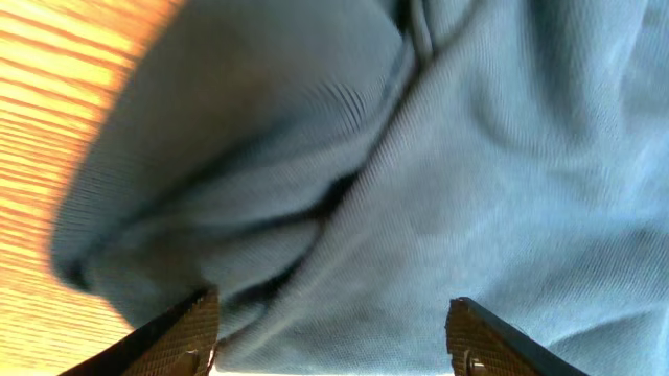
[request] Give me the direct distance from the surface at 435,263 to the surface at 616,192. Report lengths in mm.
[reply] around 85 millimetres
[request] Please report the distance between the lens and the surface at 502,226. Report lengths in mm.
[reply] around 153 millimetres
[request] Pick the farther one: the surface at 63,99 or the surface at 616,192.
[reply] the surface at 616,192
